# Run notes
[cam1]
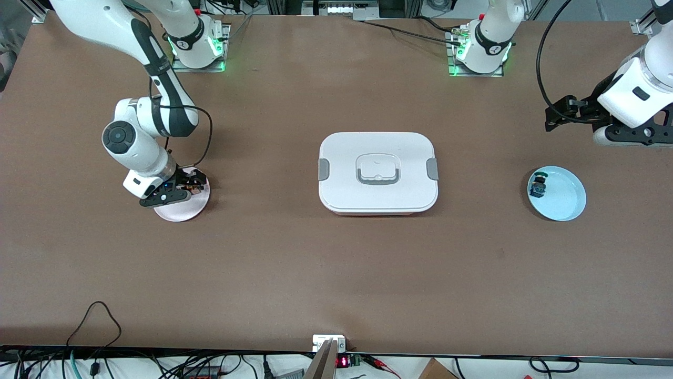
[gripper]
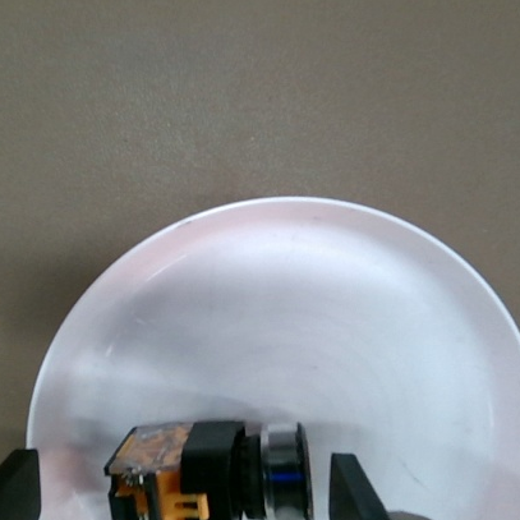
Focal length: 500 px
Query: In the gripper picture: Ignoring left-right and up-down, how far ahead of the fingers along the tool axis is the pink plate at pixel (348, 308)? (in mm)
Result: Around 27mm forward.
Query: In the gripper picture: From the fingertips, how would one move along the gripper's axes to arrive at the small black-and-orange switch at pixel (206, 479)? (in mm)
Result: Roughly 6mm to the right, 3mm down and 4mm back.
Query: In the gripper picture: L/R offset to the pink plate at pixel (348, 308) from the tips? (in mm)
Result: Around 58mm to the right.
